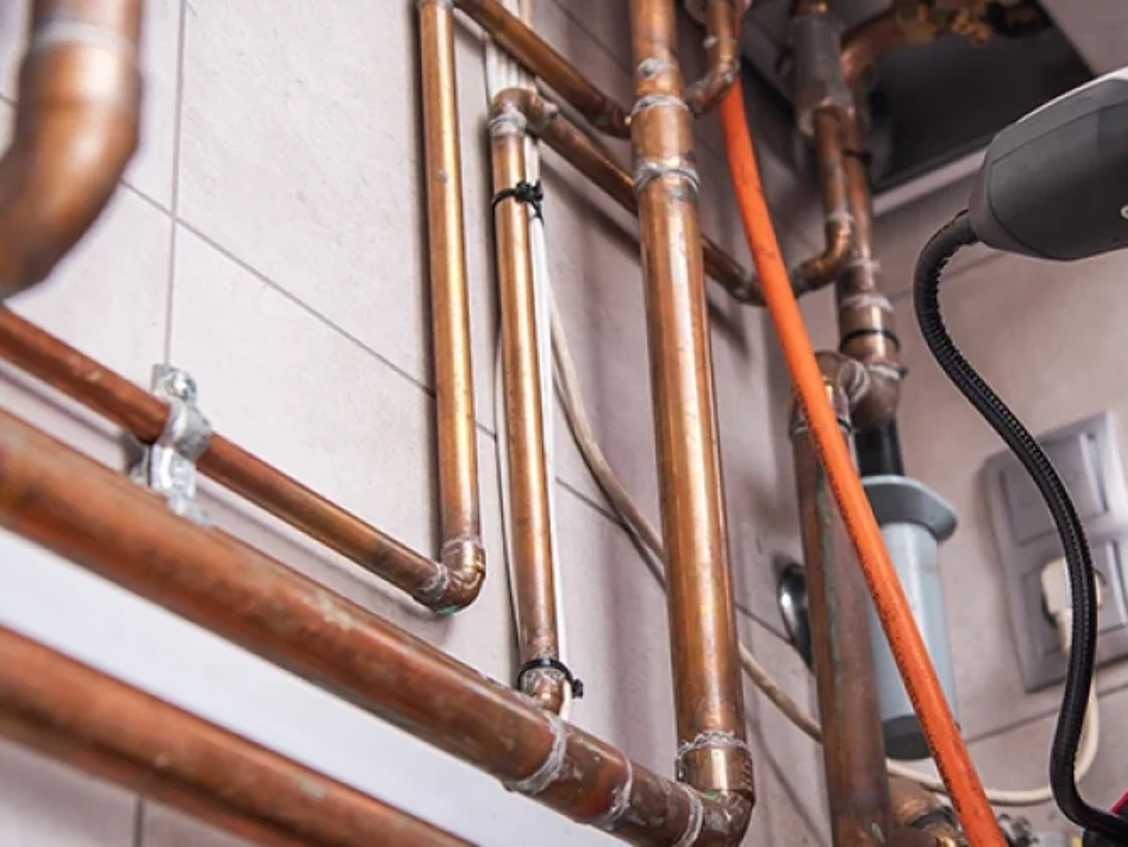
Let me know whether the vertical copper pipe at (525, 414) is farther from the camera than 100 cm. yes
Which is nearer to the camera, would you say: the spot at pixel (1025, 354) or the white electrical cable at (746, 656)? Comparing how far the spot at pixel (1025, 354) and the white electrical cable at (746, 656) are from the camera, the nearer is the white electrical cable at (746, 656).
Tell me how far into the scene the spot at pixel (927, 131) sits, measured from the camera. The range from the camera to the spot at pixel (927, 131) is 247 cm.
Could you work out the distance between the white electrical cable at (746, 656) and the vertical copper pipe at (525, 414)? A string stretched from the white electrical cable at (746, 656) to the vertical copper pipe at (525, 414) would measure 23 cm.
